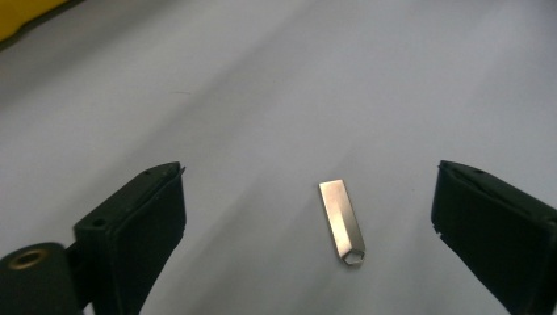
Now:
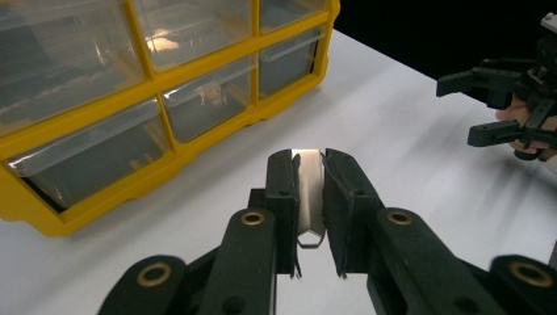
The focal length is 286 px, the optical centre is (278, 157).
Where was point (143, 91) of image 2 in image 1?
out of view
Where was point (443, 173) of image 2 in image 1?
[494, 18]
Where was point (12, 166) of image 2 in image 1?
out of view
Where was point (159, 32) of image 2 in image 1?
out of view
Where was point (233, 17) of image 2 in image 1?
out of view
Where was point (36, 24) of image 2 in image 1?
out of view
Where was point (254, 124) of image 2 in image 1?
out of view
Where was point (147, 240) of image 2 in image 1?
out of view
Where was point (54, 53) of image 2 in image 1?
out of view
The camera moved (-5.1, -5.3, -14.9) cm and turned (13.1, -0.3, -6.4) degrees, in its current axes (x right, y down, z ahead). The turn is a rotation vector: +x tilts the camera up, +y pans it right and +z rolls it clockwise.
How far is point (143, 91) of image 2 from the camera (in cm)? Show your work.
In image 1: out of view, so can't triangulate
Depth ≈ 24.1 cm
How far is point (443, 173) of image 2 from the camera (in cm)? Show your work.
In image 1: (494, 18)
Lens distortion: small
Without the rotation = (494, 18) rotated by (-13.1, 0.3, 6.4) degrees = (491, 114)
Disparity in y = 114 - 173 = -59 px
Pixels from centre = 114 - 157 = -43 px
Depth = (focal length * move down - pixels from centre * move ahead) / disparity = (286 * (-5.3) - (-43) * (-14.9)) / (-59) = (-1515.8 - 640.7) / (-59) = -2156.5 / (-59) = 36.6 cm
